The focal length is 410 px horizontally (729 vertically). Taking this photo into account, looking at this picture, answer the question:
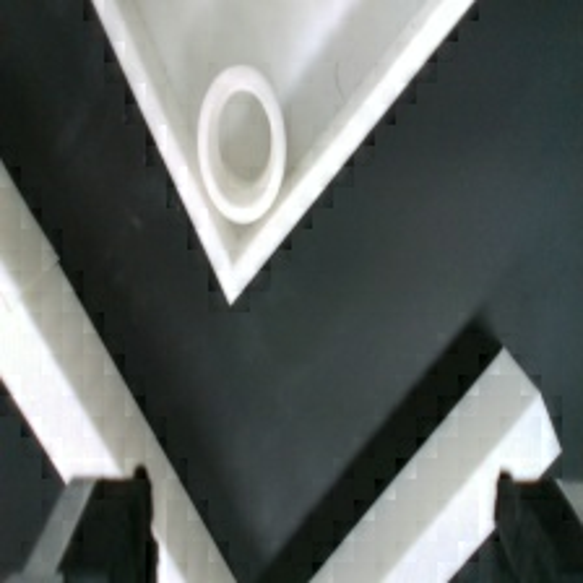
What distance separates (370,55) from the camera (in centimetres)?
17.9

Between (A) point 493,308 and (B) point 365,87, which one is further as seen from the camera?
(A) point 493,308

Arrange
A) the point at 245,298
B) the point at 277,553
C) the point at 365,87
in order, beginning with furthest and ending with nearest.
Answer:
1. the point at 277,553
2. the point at 245,298
3. the point at 365,87

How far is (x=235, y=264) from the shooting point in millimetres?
175

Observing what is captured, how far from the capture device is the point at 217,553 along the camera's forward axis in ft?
0.692

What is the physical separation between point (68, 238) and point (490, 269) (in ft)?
0.645

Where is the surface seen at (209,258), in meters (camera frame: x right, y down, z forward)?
(-0.040, -0.007, 0.191)

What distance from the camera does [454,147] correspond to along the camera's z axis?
0.617 feet

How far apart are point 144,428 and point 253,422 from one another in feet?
0.170

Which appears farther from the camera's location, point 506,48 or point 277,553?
point 277,553

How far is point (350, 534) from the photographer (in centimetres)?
21.4

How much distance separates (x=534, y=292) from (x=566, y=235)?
20mm

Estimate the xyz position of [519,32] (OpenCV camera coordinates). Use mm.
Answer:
(98, -63, 181)

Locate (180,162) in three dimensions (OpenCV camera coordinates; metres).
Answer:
(-0.046, -0.028, 0.165)

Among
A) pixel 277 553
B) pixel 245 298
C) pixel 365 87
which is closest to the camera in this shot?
pixel 365 87

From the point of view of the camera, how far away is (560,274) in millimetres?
200

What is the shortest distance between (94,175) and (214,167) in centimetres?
5.4

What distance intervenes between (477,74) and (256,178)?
10.2cm

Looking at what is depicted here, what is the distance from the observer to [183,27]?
0.571 feet

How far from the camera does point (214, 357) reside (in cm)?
19.9

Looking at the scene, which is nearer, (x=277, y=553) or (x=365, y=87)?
(x=365, y=87)

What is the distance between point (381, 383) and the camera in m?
0.205

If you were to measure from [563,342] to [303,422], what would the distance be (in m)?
0.132
